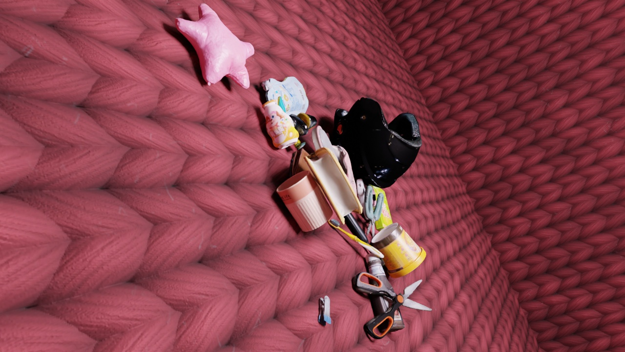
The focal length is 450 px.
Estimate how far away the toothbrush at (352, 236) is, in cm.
112.1
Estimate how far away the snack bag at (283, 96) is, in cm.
113.7
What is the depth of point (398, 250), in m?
1.188
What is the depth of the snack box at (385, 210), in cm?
139.2
